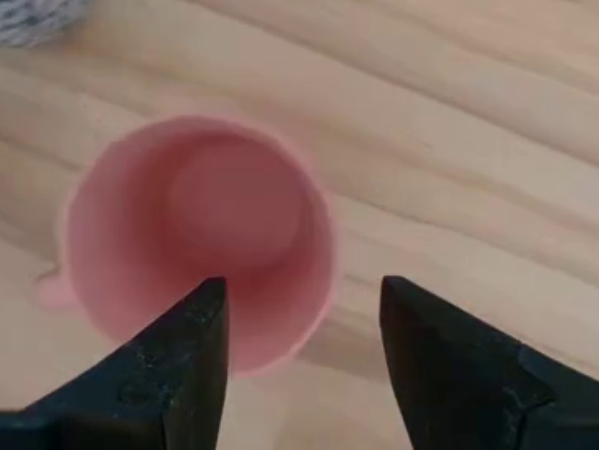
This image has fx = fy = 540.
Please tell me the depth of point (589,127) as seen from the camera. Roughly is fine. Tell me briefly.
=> The distance from the camera to point (589,127) is 26 cm.
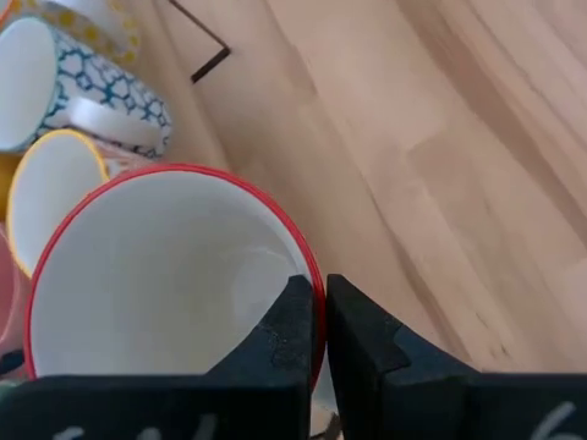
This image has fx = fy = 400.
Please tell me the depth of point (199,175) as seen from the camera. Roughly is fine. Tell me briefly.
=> The distance from the camera to point (199,175) is 11 cm.
